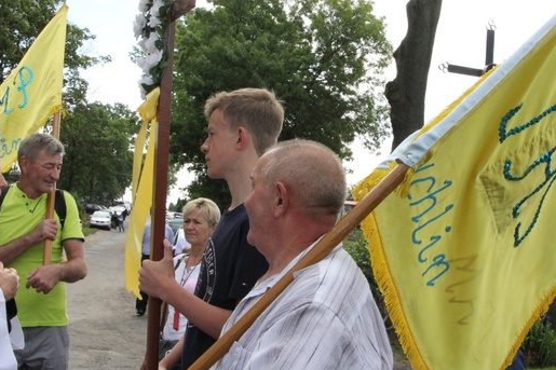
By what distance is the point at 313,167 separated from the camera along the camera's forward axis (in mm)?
2278

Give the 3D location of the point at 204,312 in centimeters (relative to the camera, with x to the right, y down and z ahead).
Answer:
(-28, 49, 279)

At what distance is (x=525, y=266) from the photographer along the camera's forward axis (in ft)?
8.90

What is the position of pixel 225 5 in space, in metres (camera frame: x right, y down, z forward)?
(-2.58, -8.73, 34.80)

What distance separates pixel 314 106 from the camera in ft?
113

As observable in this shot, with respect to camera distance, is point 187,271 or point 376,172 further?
point 187,271

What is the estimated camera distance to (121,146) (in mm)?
58626

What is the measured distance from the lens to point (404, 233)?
261 centimetres

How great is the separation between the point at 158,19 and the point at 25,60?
12.1 ft

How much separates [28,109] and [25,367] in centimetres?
238

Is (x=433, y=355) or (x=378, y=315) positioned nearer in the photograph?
(x=378, y=315)

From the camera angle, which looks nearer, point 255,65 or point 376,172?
point 376,172

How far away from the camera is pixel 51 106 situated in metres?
5.94

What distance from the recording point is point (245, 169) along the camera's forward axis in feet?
10.3

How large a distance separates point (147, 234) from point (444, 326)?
1037 cm

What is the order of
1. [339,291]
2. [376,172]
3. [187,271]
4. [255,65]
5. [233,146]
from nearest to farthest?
[339,291] → [376,172] → [233,146] → [187,271] → [255,65]

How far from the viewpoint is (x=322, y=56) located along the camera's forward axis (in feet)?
116

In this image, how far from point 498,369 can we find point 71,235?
3.13m

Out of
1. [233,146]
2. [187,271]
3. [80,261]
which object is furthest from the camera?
[187,271]

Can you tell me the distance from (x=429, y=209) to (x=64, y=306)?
3.01 meters

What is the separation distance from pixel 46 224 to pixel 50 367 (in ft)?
2.94

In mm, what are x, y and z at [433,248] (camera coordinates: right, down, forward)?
(561, 229, 2633)

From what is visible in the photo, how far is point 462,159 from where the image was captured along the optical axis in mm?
2627
